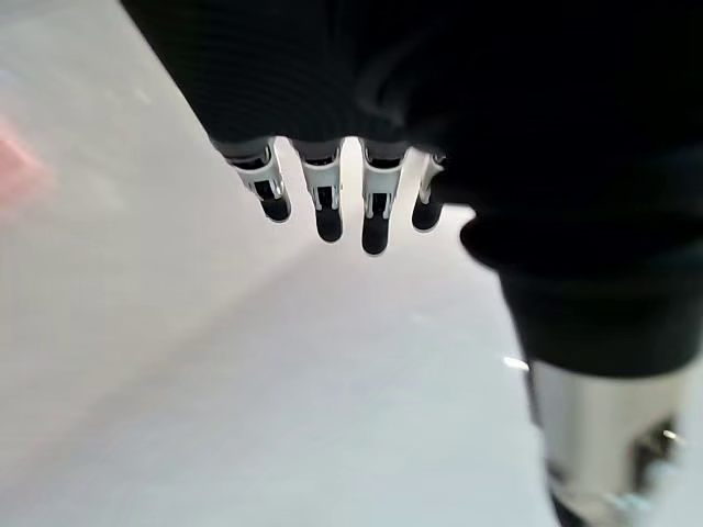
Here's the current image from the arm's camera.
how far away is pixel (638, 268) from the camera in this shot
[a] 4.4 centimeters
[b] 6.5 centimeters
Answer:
[b]
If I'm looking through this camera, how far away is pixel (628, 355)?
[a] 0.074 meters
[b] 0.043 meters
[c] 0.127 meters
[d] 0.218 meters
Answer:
[a]
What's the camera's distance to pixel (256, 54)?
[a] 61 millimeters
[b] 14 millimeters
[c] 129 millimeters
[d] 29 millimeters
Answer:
[a]
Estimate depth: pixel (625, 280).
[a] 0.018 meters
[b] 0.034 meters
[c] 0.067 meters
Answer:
[c]
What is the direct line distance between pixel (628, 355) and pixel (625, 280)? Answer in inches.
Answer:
0.7 inches
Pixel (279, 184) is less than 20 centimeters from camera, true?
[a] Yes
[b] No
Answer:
[a]
